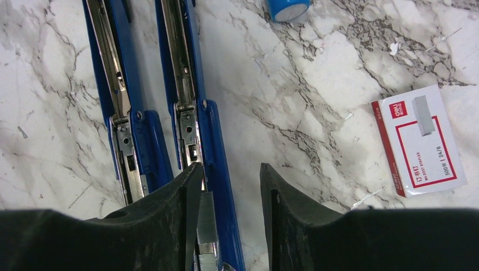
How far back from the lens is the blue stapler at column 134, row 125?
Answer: About 16.5 cm
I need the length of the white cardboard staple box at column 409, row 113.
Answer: About 6.7 cm
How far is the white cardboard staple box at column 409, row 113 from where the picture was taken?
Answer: About 16.1 cm
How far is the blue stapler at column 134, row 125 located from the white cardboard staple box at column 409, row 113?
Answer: About 18.4 cm
